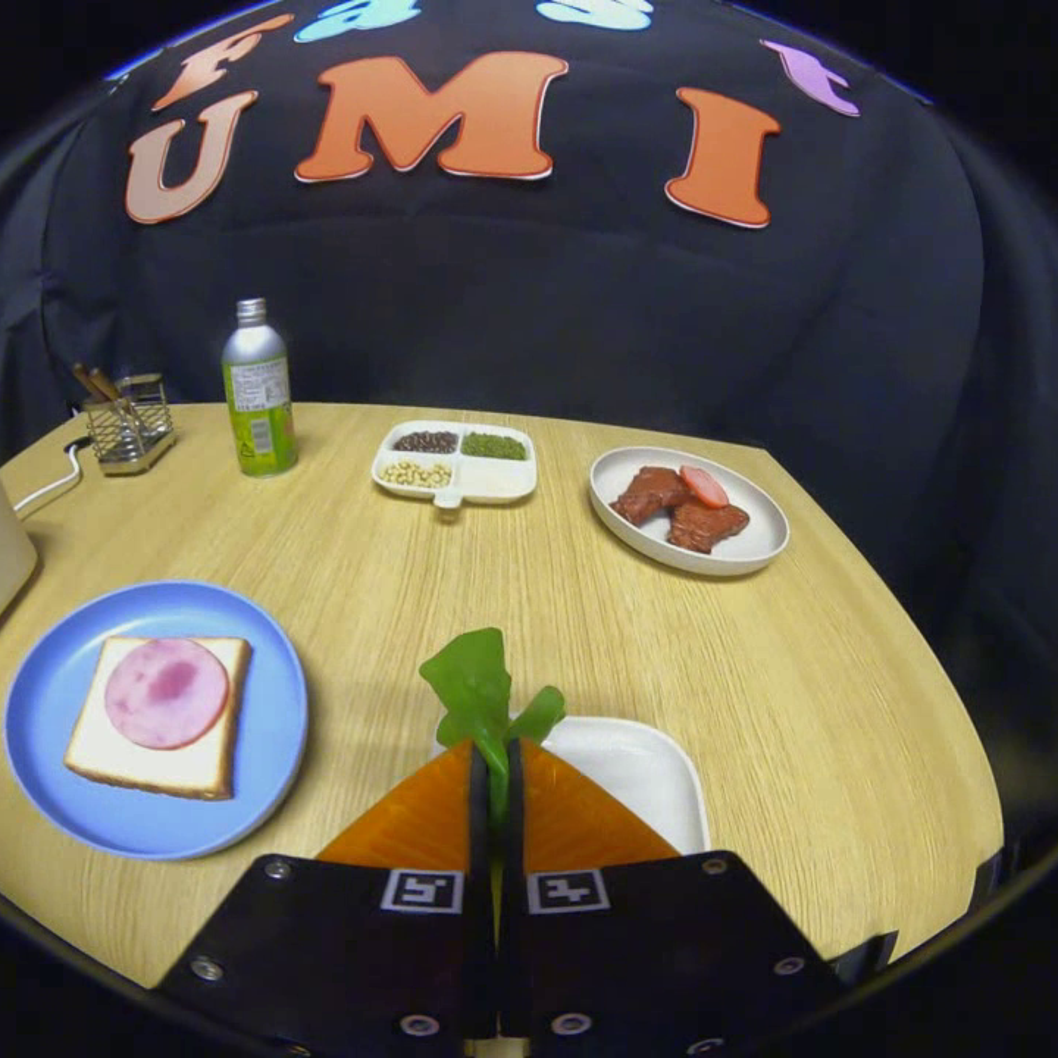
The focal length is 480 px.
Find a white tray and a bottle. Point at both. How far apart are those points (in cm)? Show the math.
White tray: pixel (490, 479), depth ≈ 44.8 cm
Bottle: pixel (254, 362), depth ≈ 36.3 cm
Offset in the image plane ≈ 24.1 cm
Depth offset = 44.8 - 36.3 = 8.5 cm
Distance = √(offset in the image plane² + depth offset²) = √(24.1² + 8.5²) = 25.6 cm
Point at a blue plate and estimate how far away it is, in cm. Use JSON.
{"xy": [169, 607], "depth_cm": 25.6}
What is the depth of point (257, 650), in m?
0.251
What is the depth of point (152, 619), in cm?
24.9
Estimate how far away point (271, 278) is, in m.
0.561
